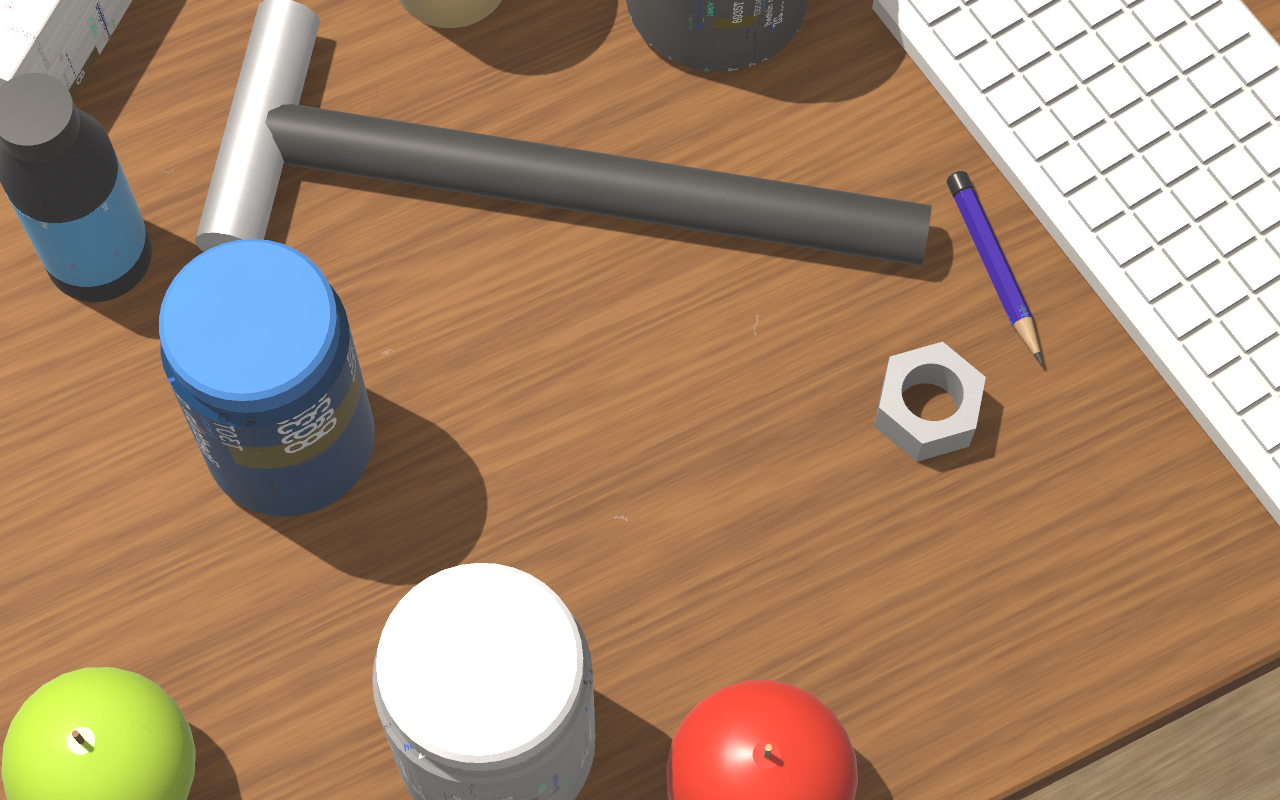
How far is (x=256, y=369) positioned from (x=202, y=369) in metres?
0.019

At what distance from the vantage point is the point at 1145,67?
1002mm

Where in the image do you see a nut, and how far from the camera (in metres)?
(938, 373), 0.955 metres

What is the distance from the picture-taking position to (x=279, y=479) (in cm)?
89.8

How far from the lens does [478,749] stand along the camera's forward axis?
79.0cm

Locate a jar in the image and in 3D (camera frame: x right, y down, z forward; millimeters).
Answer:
(486, 688), at (-51, 96, 798)

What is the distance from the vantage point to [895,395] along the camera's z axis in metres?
0.942

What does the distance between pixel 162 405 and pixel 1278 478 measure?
0.441 metres

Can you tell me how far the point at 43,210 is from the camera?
900 mm

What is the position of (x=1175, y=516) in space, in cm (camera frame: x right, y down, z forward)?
(21.1, 4.6, 94.5)

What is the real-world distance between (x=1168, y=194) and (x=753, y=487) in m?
0.211

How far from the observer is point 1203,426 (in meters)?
0.956

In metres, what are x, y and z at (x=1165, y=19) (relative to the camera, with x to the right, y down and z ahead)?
(0.221, -0.160, 1.010)

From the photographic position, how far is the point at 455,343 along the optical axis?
97.1 centimetres

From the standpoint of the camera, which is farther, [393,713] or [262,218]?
[262,218]

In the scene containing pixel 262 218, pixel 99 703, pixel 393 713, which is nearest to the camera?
pixel 393 713

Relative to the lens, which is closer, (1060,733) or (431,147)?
(1060,733)

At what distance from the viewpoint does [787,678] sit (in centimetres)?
91.9

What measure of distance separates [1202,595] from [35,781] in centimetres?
44.4
